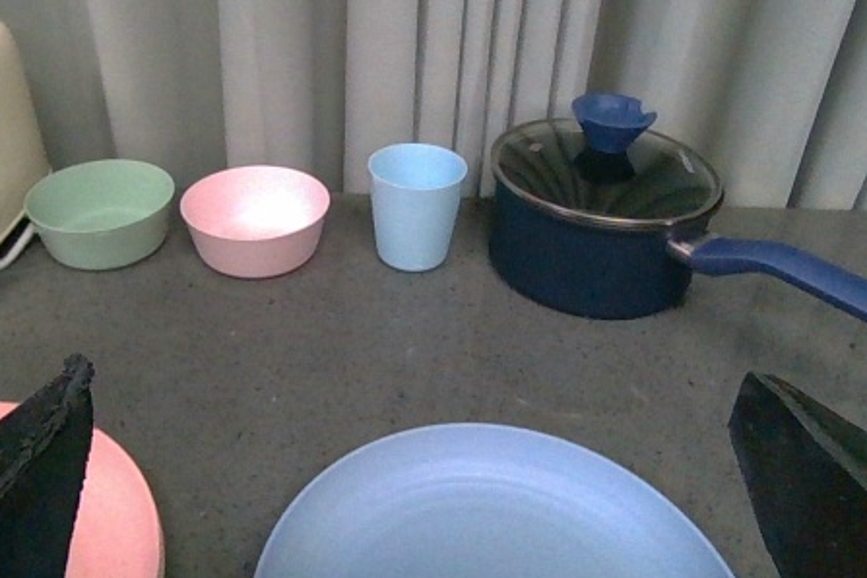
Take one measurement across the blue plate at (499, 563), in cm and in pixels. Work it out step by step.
Physical span ≈ 21.2 cm
Edge pixels: (264, 549), (714, 549)
Span in pixels = 714 − 264 = 450 px
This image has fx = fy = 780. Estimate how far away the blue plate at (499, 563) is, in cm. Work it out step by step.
Depth = focal length × physical span / span in pixels = 780 × 21.2 / 450 = 36.7 cm
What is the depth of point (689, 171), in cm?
56.4
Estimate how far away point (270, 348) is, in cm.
52.4
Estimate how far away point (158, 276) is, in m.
0.593
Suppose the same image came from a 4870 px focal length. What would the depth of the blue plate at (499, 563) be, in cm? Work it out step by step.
Depth = focal length × physical span / span in pixels = 4870 × 21.2 / 450 = 229.4 cm
